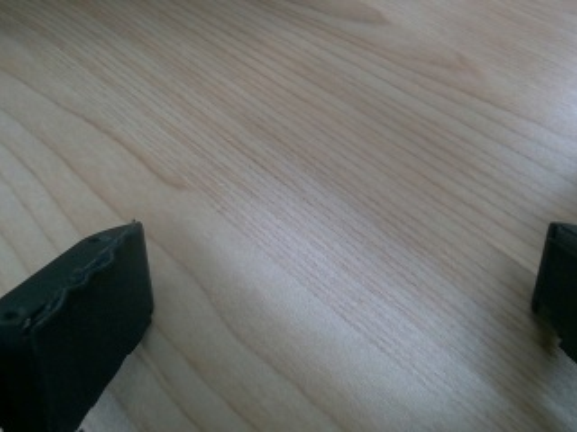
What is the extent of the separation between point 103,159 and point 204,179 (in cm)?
3.1

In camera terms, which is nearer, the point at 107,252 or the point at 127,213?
the point at 107,252

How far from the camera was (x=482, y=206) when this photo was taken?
10.4 cm

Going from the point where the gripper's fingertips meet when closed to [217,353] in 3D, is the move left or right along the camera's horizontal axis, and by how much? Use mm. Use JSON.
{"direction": "left", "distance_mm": 31}

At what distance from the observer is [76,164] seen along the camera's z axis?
117mm

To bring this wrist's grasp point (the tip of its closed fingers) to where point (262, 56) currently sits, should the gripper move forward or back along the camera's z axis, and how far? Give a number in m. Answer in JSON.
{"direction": "forward", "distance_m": 0.021}

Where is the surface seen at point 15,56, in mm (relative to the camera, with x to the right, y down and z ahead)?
(-93, -55, 138)

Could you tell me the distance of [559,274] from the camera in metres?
0.074

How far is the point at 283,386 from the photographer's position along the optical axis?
8.8 centimetres

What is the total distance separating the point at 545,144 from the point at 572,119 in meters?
0.015

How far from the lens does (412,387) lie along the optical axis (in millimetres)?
86

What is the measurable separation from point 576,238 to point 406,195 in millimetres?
43

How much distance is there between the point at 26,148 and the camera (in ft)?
0.395

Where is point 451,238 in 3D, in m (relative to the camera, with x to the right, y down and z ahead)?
(0.043, 0.006, 0.101)

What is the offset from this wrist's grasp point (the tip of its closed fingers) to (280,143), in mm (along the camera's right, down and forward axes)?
(-17, -28, 5)

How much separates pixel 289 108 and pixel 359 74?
27 mm

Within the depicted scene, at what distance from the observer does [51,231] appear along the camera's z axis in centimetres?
10.8

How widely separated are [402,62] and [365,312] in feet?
0.280

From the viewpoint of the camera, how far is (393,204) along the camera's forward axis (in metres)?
0.106

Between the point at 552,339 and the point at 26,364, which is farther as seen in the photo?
the point at 552,339

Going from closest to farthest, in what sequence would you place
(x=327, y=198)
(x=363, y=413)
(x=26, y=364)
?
(x=26, y=364), (x=363, y=413), (x=327, y=198)

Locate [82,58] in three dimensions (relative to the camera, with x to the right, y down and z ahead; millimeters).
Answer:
(-70, -54, 136)

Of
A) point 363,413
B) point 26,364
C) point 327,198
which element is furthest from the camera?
point 327,198

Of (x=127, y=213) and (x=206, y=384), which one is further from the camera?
(x=127, y=213)

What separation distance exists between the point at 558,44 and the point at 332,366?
133 mm

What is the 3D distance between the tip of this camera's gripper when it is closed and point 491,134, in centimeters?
5.6

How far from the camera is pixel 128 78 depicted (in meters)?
0.131
